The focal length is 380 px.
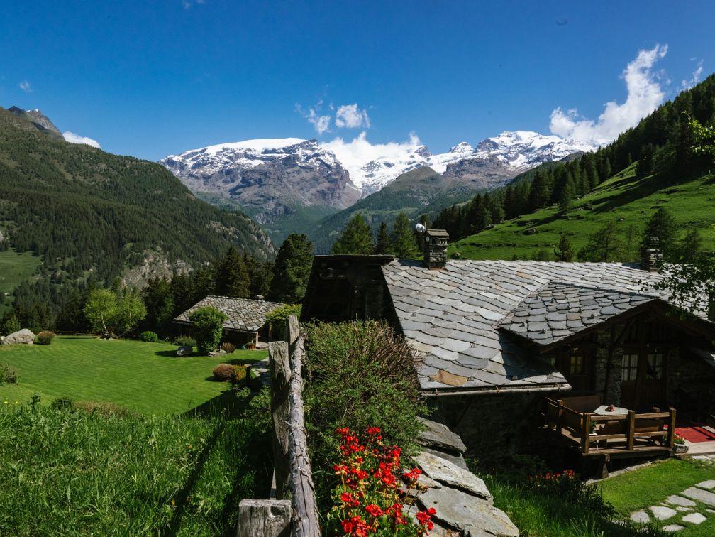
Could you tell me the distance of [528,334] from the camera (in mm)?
10498

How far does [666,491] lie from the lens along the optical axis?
931 centimetres

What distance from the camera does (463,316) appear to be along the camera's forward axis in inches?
467

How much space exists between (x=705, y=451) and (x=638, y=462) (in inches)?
85.0

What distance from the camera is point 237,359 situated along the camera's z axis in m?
42.1

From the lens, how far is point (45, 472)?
414 centimetres

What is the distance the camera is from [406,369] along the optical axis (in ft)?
26.3

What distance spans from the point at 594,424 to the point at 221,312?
4033 cm

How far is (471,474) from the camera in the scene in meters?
5.54

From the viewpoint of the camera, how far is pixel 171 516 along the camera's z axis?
3.69 meters

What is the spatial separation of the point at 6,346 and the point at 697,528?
6073cm

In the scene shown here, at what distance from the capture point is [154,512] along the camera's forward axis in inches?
143

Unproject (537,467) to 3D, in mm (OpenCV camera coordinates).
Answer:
(5024, 5567, 10348)

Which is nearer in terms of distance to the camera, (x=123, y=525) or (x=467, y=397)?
(x=123, y=525)

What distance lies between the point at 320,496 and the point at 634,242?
276 ft

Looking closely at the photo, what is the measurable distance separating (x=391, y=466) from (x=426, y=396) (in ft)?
17.3

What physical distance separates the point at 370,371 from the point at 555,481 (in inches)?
207

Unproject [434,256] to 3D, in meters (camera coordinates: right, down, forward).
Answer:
(2.97, -0.43, 14.36)

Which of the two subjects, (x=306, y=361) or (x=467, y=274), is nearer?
(x=306, y=361)

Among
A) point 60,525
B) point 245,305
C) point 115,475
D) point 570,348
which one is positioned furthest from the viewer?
point 245,305

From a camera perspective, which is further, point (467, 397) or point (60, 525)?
point (467, 397)

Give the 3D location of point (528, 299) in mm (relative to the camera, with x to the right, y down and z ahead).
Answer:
(5895, 1080, 12810)

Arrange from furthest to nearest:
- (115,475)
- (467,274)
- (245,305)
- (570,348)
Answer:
(245,305), (467,274), (570,348), (115,475)
